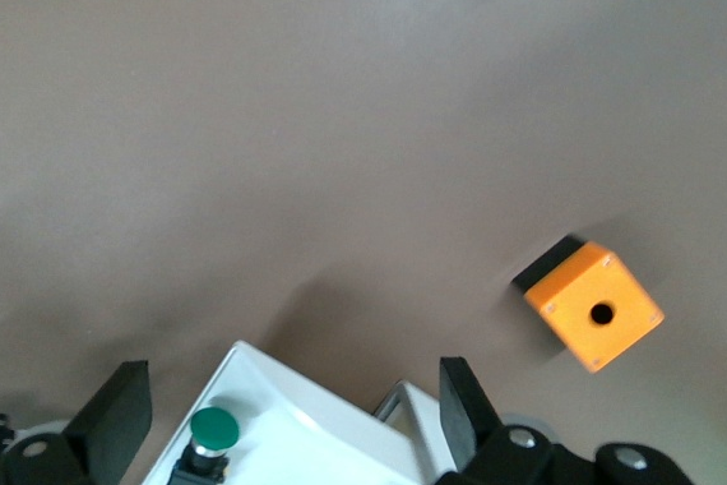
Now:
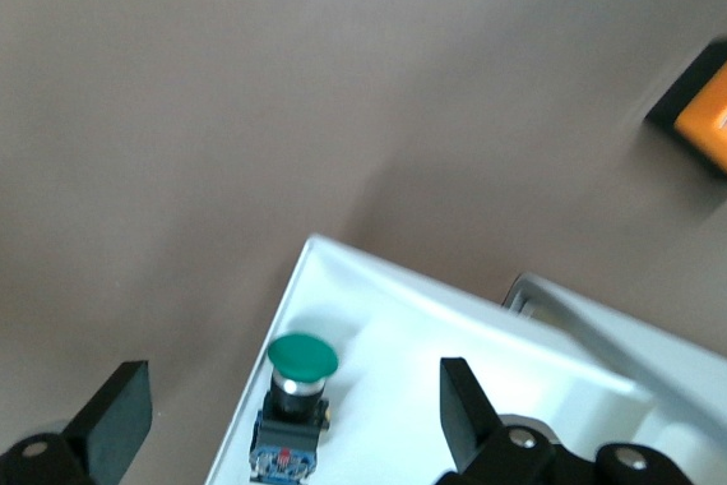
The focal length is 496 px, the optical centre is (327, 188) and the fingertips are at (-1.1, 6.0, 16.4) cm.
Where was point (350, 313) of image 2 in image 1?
[256, 398]
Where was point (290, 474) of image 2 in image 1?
out of view
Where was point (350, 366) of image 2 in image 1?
[249, 438]
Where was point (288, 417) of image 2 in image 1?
[195, 470]
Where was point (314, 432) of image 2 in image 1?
[212, 484]
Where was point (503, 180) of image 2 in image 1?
[399, 307]
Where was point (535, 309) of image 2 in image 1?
[400, 413]
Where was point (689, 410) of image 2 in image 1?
out of view
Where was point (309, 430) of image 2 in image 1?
[208, 482]
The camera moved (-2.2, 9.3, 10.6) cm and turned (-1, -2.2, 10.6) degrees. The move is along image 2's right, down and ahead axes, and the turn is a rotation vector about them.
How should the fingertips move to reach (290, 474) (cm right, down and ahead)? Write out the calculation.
Same point in image 1: out of view, so can't triangulate
Depth by eye ≈ 26.1 cm
Right of the camera ≈ -2.0 cm
Down from the camera ≈ 15.2 cm
Offset = (right, down, depth) - fingertips = (-2.0, 15.2, 26.1) - (-1.1, 6.0, 16.4) = (-0.9, 9.2, 9.7) cm
Between the fingers? no
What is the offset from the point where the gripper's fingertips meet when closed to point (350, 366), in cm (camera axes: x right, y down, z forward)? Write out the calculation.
Same point in image 1: (249, 438)
Lens distortion: small
Corrected for the turn = (249, 438) rotated by (1, 2.2, -10.6) degrees = (315, 435)
Shift in y = 435 - 366 = 69 px
Pixels from centre = 435 - 188 = 247 px
Depth = (focal length * move down - pixels from centre * move ahead) / shift = (496 * 9.3 - 247 * 10.6) / 69 = (4612.8 - 2618.2) / 69 = 1994.6 / 69 = 28.9 cm
Right of the camera = (x - centre x) * depth / focal length = (350 - 327) * 28.9 / 496 = 1.3 cm
Down from the camera = (y - centre y) * depth / focal length = (366 - 188) * 28.9 / 496 = 10.4 cm
Offset = (right, down, depth) - fingertips = (1.3, 10.4, 28.9) - (-1.1, 6.0, 16.4) = (2.4, 4.4, 12.5) cm
Between the fingers? no
